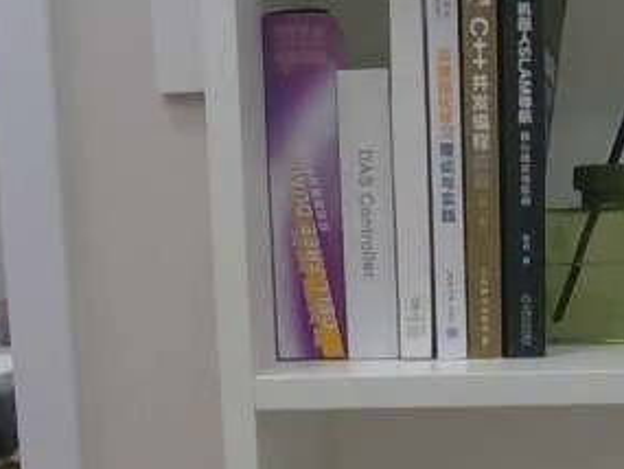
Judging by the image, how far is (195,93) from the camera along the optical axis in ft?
2.40

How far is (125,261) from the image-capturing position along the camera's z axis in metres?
0.74

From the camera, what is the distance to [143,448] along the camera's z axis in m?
0.74

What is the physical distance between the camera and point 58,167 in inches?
29.16

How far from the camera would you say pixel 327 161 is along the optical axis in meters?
0.52

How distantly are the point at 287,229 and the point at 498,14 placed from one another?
17.3 cm

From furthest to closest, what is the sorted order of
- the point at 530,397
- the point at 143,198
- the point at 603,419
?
the point at 143,198, the point at 603,419, the point at 530,397

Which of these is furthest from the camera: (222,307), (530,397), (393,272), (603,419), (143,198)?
(143,198)

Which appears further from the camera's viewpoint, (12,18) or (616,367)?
(12,18)

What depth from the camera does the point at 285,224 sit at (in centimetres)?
52.3

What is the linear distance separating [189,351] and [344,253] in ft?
0.86

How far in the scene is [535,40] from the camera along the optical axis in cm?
49.4

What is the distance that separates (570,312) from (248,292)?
0.719ft

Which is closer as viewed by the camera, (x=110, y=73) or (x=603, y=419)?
(x=603, y=419)

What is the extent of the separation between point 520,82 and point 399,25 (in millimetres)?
76

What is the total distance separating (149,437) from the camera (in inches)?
29.06

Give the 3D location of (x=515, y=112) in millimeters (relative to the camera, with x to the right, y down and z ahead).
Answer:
(117, -69, 494)

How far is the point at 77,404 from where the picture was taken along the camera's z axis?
0.74m

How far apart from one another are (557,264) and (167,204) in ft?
1.10

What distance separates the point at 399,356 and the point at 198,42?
340mm

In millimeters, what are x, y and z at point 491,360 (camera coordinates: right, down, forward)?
(104, 73, 487)

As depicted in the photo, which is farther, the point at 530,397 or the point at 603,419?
the point at 603,419

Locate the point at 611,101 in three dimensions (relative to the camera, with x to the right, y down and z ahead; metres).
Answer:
(0.235, -0.104, 0.666)
